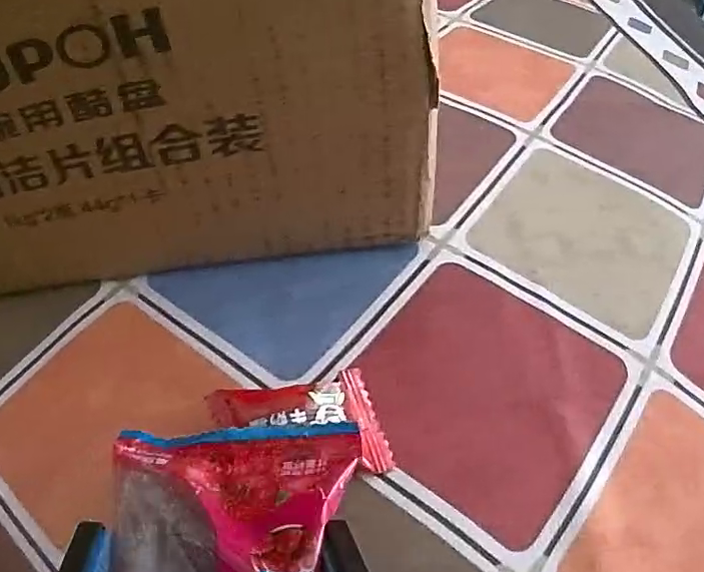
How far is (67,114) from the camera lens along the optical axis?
139mm

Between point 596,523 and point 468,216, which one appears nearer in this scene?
point 596,523

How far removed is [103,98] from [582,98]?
0.667 ft

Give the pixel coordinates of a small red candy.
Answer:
[303, 419]

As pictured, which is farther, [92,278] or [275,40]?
[92,278]

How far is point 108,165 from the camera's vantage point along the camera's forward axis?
0.505 ft

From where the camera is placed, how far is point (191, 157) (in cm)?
15.6

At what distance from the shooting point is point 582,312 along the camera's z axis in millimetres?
178

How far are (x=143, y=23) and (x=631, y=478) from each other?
0.159 metres

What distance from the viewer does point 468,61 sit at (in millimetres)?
274

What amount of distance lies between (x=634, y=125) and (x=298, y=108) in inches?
6.55

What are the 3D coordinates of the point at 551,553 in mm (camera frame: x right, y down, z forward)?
(50, 60, 132)

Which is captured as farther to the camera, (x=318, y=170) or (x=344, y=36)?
(x=318, y=170)

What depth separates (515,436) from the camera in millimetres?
153

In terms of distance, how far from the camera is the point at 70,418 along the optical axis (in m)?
0.159

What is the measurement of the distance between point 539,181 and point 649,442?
0.103m

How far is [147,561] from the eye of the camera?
0.095 m

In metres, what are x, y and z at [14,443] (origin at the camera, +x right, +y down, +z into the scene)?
(-0.096, 0.044, 0.154)
